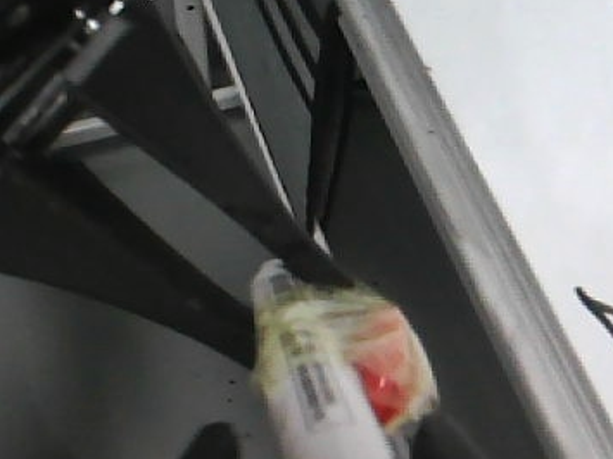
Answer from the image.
What is the direct line distance between pixel (x=446, y=75) and pixel (x=392, y=351) (inches)? No need to be exact. Format: JSON
Answer: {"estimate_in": 7}
From pixel (x=323, y=128), how far is pixel (x=565, y=237) (inches)? No need to be exact. Format: JSON
Answer: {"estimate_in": 14}
Okay, how far behind pixel (x=392, y=351) does pixel (x=565, y=237) sit (inches)? No need to be exact. Format: JSON
Answer: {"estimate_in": 4}
Tell me by how much pixel (x=446, y=75) is farther from the camera than pixel (x=106, y=256). Measure in inches. No need to be exact. Format: JSON
Answer: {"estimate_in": 5}
whats closer to the camera pixel (x=358, y=326) or pixel (x=323, y=128)
Format: JSON
Answer: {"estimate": "pixel (x=358, y=326)"}
Please report the distance between the lens and pixel (x=123, y=125). Measure in inches. No need to be exact. Format: JSON
Answer: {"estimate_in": 7}
